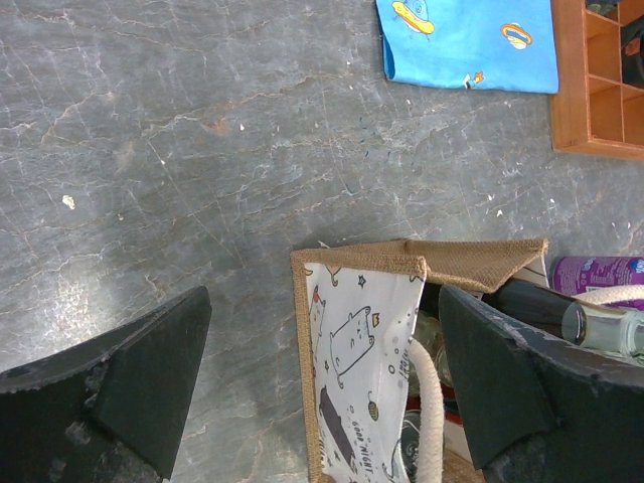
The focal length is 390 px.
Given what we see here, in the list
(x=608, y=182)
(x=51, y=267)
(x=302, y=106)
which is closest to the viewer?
(x=51, y=267)

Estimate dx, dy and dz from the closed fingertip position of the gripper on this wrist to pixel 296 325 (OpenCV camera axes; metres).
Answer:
(-0.027, 0.058, 0.208)

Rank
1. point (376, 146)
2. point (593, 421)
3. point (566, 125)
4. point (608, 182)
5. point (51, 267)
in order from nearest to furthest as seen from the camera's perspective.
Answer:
point (593, 421) → point (51, 267) → point (376, 146) → point (566, 125) → point (608, 182)

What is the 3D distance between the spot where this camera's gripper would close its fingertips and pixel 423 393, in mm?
88

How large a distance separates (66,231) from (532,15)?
0.589 metres

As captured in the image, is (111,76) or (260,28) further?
(260,28)

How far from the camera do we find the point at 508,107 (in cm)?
50.3

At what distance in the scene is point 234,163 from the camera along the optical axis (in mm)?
334

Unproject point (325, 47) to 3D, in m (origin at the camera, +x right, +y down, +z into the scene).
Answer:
(-0.003, -0.186, 0.378)

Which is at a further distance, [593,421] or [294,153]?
[294,153]

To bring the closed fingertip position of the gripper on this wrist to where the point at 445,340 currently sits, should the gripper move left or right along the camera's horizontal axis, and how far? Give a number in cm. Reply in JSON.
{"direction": "right", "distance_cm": 4.4}

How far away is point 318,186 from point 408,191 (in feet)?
0.353

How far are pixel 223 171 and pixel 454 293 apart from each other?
0.249 m

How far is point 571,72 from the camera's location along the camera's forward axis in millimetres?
517

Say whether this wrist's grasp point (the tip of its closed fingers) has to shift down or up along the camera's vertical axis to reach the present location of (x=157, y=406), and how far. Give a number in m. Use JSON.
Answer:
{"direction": "down", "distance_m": 0.025}

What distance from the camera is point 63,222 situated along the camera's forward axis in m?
0.275

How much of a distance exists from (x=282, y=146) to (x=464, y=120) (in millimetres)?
238

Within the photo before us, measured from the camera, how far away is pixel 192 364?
0.427 feet

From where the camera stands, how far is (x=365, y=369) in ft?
0.832

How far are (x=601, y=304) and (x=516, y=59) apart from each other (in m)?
0.379

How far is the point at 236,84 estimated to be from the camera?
1.103 ft

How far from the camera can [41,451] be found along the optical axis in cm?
6.3

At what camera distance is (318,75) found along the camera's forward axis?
37.3 centimetres

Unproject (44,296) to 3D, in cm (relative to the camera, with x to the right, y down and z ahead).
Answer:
(-19.7, 3.9, 26.9)

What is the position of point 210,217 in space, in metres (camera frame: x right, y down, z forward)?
(-0.097, -0.019, 0.323)

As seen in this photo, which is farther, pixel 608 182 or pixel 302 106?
pixel 608 182

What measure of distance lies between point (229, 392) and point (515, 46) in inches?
20.44
